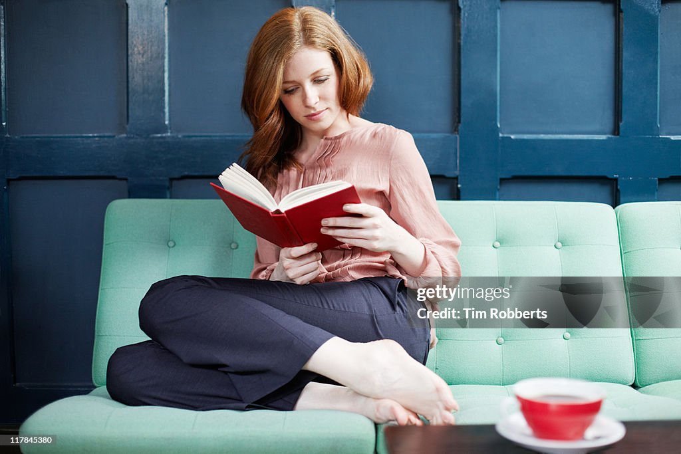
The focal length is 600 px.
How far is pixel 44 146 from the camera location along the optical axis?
1.97 metres

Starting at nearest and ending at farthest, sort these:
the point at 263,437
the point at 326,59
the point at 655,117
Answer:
the point at 263,437, the point at 326,59, the point at 655,117

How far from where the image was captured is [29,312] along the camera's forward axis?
2.02 meters

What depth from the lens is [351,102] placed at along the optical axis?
156 cm

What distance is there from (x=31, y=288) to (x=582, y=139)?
1.88 metres

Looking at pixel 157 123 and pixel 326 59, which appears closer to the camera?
pixel 326 59

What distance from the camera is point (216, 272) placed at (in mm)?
1643

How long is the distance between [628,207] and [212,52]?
4.45 feet

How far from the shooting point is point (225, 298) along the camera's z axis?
121 cm

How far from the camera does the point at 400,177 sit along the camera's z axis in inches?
56.5

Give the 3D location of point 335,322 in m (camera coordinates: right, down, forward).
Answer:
(-0.01, 0.20, 1.27)

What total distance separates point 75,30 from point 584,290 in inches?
69.3

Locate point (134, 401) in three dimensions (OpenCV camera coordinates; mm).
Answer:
(-427, 362, 1248)

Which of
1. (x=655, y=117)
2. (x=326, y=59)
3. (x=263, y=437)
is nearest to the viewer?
(x=263, y=437)

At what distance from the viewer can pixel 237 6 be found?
1969mm

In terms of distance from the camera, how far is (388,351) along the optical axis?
1095 mm

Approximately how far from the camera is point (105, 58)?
1987 millimetres

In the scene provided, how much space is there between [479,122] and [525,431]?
141 centimetres

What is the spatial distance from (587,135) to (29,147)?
72.0 inches

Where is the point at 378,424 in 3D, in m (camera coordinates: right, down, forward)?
(0.07, 0.38, 1.15)

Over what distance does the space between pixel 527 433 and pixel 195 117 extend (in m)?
1.60

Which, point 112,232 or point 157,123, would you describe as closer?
point 112,232
